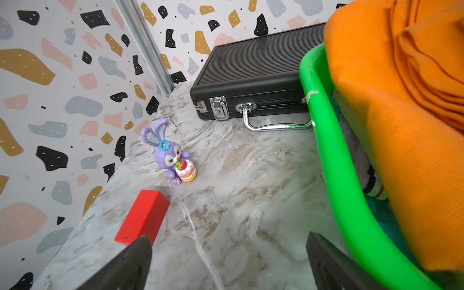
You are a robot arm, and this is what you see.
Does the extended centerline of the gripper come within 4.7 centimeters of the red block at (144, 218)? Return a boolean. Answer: False
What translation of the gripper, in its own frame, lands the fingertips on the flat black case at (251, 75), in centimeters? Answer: 3 centimeters right, then 7 centimeters up, then 21 centimeters forward.
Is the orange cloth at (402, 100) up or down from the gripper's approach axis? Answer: Up.
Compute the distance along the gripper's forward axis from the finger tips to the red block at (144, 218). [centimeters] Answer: 6 centimeters.
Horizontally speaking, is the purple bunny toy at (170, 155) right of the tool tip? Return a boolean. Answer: False
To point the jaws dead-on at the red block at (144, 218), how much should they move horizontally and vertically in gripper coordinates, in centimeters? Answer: 9 centimeters left, then 6 centimeters down.
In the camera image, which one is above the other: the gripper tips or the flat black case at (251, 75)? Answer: The flat black case at (251, 75).
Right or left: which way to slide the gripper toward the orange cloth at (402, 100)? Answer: Right.
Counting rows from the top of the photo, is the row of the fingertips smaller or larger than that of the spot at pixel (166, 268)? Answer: Smaller.
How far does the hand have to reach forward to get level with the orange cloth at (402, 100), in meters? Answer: 0.04 meters.
